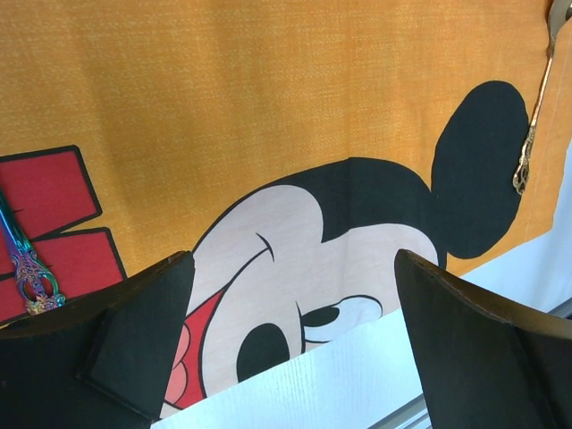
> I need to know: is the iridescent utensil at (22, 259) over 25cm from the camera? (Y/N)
N
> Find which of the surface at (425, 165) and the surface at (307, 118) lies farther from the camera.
surface at (425, 165)
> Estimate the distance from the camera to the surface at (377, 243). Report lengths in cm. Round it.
26
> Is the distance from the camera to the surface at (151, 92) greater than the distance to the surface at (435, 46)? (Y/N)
N
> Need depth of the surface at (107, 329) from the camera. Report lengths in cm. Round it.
8
